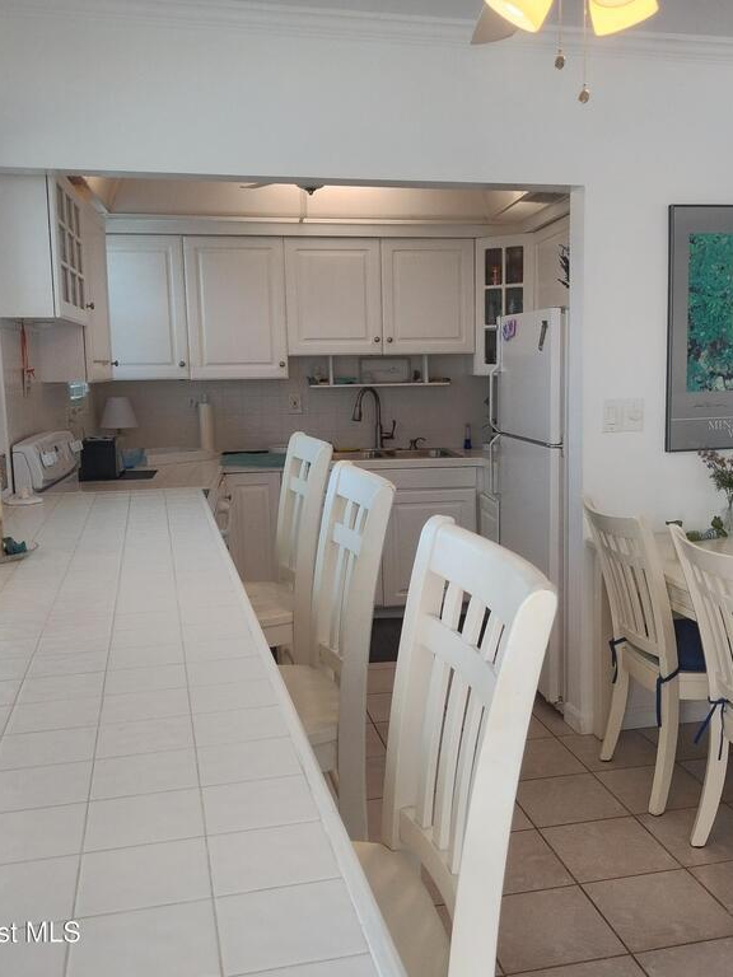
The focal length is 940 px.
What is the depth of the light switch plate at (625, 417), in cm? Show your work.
Edges: (602, 415), (643, 415)
True size: about 15.4 cm
Size in the image = 643 - 602 = 41 px
Distance from the camera = focal length * true size / size in the image = 940 * 15.4 / 41 = 353.1 cm
